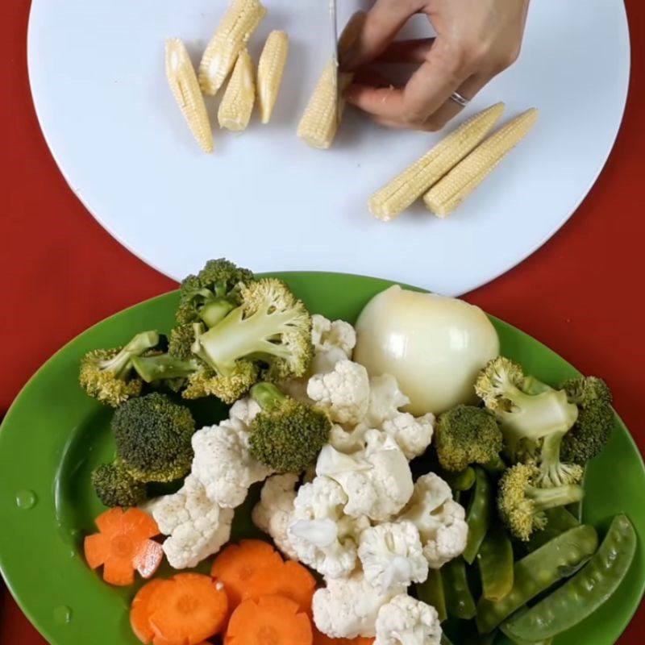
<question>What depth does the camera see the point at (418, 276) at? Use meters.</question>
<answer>0.766 meters</answer>
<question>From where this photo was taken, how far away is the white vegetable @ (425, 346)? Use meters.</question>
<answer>0.714 meters</answer>
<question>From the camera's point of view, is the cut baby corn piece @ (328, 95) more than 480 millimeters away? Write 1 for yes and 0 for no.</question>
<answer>1</answer>
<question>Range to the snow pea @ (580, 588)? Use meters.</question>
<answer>0.697 meters</answer>
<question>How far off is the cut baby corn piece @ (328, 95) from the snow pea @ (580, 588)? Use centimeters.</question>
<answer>31.5 centimeters</answer>
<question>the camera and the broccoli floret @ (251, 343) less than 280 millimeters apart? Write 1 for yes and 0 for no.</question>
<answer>0</answer>
